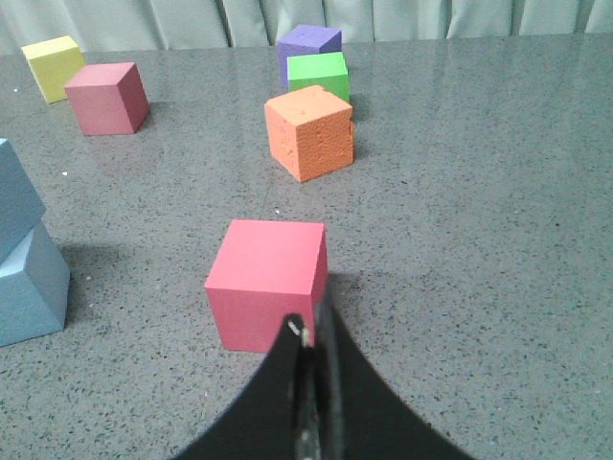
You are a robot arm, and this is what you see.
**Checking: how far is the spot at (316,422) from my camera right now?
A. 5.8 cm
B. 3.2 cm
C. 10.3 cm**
C

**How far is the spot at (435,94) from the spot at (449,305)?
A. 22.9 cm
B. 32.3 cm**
B

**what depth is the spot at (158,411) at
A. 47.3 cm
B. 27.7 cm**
B

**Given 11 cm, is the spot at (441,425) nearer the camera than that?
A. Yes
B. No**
B

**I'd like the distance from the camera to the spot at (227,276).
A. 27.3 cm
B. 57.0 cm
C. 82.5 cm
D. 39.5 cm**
A

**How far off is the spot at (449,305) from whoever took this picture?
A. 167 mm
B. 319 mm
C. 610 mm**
B

